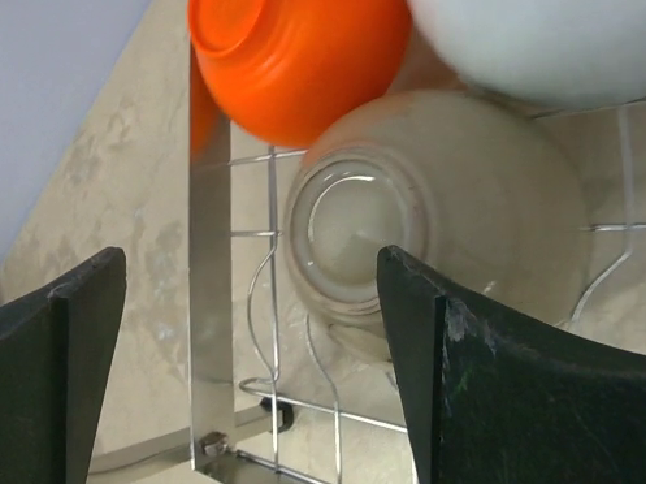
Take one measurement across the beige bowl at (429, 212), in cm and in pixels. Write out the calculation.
Actual size ≈ 10.2 cm
Edges: (284, 251), (579, 187)
Size in the image = √((579 − 284)² + (251 − 187)²) = 302 px
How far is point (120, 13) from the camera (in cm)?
44.3
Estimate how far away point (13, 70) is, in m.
0.45
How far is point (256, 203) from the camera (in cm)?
34.1
